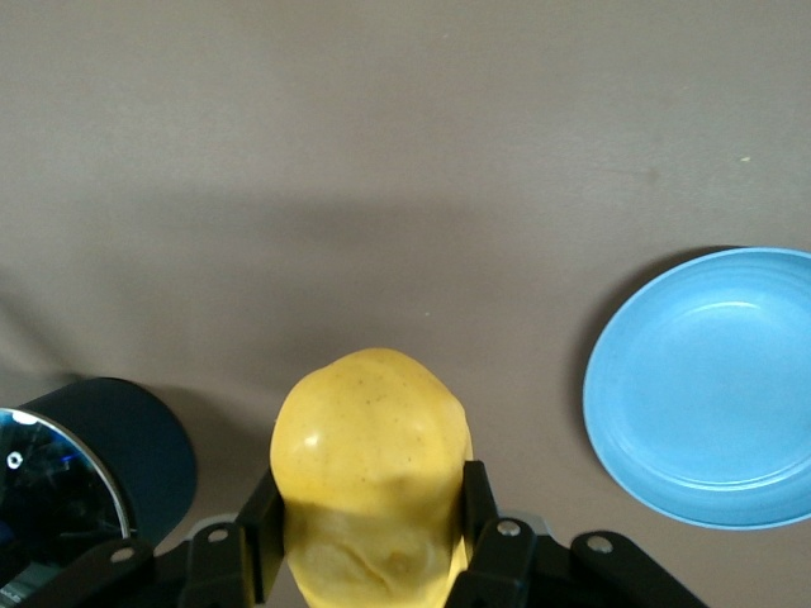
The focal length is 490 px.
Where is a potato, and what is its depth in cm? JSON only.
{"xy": [369, 461], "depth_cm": 12.1}
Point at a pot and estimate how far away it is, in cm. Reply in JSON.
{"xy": [95, 461], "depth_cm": 33.2}
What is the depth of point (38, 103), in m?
0.379
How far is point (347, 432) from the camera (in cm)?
12.4
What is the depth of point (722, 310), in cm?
32.5
